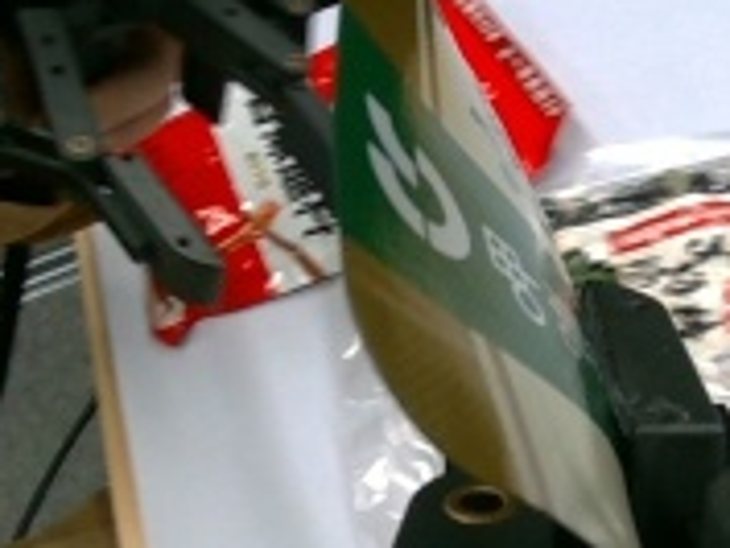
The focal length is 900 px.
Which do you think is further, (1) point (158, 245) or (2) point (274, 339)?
(2) point (274, 339)

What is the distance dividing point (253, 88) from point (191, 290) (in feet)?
0.23

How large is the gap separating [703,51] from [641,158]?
3.60 inches

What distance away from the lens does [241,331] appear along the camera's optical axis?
1.317 feet

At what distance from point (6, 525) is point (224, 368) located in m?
0.92

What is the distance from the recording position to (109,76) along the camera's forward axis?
0.976 feet

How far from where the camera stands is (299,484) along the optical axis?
34.6cm

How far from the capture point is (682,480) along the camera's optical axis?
0.243ft

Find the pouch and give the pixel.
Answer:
[451,241]

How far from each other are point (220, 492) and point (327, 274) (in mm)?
105

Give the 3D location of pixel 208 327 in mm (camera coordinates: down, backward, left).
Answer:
(24, -408, 67)

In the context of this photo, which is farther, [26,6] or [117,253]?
[117,253]

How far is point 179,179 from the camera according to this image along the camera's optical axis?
456mm

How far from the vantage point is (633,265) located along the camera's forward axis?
34.6cm

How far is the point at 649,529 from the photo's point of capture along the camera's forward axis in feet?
0.24

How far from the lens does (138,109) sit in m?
0.31

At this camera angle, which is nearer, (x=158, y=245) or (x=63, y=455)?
(x=158, y=245)

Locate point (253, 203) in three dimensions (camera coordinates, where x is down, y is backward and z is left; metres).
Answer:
(-0.033, -0.437, 0.051)
